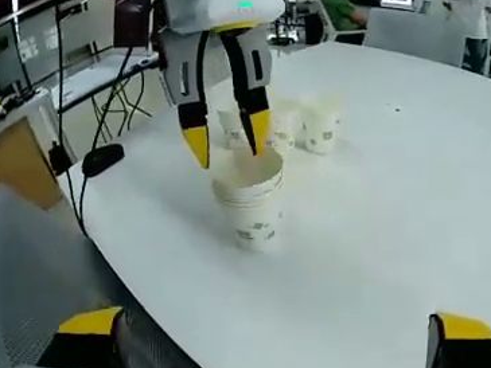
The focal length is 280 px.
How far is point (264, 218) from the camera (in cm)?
28.4
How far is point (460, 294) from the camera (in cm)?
24.3
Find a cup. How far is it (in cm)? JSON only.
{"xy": [249, 196], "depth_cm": 25.8}
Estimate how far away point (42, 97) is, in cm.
142.7
